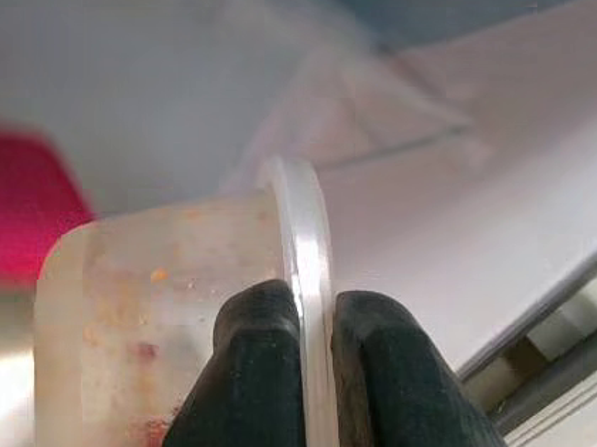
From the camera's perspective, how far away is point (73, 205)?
0.924 ft

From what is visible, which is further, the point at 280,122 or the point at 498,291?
the point at 280,122

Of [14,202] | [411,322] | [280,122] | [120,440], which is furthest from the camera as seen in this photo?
[280,122]

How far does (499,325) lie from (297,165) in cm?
26.5

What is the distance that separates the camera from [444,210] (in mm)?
376

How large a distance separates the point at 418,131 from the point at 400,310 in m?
0.32

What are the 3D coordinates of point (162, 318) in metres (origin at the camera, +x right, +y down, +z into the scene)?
(-0.029, 0.020, 0.121)

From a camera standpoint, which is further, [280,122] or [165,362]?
[280,122]

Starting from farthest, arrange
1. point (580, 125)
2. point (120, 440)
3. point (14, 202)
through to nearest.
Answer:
point (580, 125) → point (14, 202) → point (120, 440)

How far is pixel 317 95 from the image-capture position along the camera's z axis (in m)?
0.42

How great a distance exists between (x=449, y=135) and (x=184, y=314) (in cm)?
29.3

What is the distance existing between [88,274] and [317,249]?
2.28 inches

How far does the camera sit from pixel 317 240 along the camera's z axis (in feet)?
0.35

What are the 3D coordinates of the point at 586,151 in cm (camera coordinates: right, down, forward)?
(15.4, -3.8, 32.1)

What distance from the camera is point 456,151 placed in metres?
0.37

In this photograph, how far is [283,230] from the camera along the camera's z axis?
0.366ft

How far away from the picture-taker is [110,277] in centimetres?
12.8

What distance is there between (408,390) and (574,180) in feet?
0.97

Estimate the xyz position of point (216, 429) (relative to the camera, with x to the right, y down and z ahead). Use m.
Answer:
(-0.009, 0.022, 0.060)

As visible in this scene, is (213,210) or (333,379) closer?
(333,379)

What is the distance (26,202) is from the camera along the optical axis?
0.871 feet

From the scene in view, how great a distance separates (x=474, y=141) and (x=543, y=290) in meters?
0.10

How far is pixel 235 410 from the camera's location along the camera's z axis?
0.202 ft
